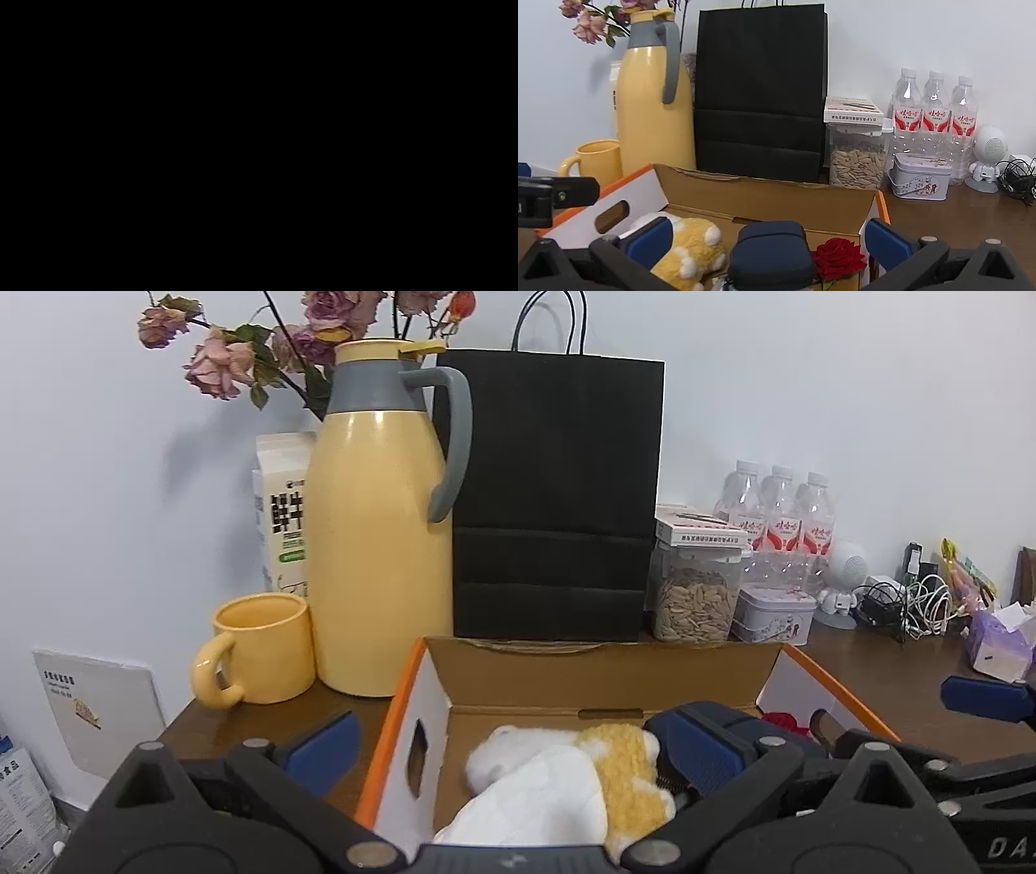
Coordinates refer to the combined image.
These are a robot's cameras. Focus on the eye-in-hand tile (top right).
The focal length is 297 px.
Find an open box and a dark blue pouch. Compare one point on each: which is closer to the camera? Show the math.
Open box: at (769, 201), depth ~ 38.6 cm
Dark blue pouch: at (771, 254), depth ~ 22.7 cm
Comparison: 22.7 < 38.6
Closer to the camera: dark blue pouch
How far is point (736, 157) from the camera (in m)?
0.570
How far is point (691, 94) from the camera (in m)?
0.491
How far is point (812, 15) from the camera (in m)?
0.457
